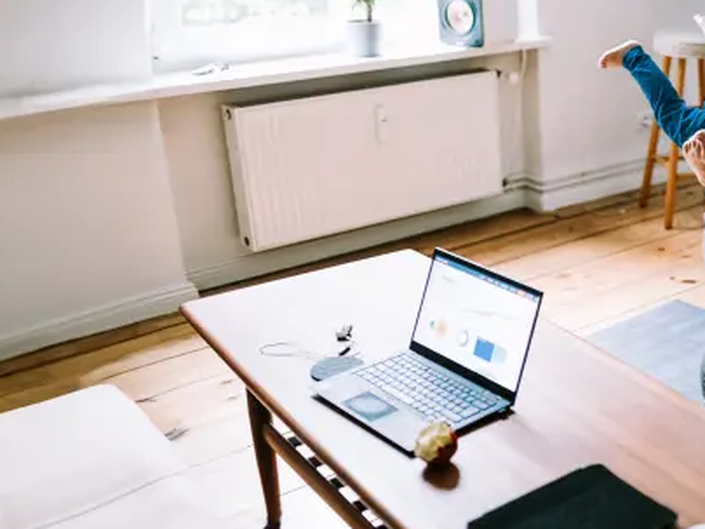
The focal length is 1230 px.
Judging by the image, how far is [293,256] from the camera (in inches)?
175

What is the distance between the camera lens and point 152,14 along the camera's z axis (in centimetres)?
405

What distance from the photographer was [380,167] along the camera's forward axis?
4.40m

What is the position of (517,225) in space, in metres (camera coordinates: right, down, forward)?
(0.64, -0.15, 4.78)

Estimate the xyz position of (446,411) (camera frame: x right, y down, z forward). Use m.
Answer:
(0.16, 0.25, 2.10)

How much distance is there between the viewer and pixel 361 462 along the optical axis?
200 centimetres

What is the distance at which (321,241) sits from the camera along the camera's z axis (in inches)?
177

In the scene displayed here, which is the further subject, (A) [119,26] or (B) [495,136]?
(B) [495,136]

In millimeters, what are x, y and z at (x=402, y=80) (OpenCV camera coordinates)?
(189, -651, 4466)

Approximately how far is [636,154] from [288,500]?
2.73m

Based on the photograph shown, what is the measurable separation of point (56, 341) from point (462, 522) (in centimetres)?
238

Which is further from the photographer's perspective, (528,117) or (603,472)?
(528,117)

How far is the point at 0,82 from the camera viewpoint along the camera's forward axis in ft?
12.0

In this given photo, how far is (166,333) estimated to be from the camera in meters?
3.96

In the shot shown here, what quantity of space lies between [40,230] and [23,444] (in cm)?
148

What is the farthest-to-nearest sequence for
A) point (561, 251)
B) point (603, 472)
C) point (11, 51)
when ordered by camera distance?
point (561, 251)
point (11, 51)
point (603, 472)

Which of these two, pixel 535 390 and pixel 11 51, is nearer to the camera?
pixel 535 390

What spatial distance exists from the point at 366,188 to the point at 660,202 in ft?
4.27

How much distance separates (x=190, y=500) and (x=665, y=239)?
8.82 feet

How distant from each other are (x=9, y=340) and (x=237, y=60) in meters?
1.10

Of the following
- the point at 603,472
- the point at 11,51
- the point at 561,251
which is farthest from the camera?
the point at 561,251

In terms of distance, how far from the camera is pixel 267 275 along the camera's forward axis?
439cm

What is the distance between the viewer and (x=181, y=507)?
2196 millimetres
